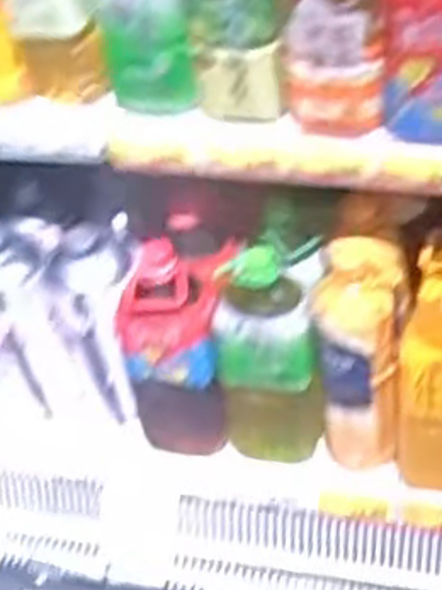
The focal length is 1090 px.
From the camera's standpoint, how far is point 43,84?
44.11 inches

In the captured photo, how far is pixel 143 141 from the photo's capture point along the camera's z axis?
43.07 inches

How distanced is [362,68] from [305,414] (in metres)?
0.440

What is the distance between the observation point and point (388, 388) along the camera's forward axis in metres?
1.169

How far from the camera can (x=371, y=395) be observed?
117.0cm

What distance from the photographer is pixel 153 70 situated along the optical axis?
1.058m

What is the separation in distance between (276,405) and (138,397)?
159mm

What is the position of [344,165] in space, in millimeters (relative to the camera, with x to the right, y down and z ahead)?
(120, -125, 1058)

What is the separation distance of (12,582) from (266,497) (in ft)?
1.023

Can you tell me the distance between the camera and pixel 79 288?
1.223 m

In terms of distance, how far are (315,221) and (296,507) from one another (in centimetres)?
32.7

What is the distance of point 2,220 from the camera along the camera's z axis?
131.9 cm

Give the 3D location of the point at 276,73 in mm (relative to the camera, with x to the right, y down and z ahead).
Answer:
(52, -201, 1010)

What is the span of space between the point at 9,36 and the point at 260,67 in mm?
254

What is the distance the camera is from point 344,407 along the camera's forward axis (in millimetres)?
1176

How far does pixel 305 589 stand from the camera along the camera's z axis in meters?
1.216

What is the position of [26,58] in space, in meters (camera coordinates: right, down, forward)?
(-0.189, -0.229, 1.098)

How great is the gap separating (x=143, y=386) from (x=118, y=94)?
34.0 centimetres
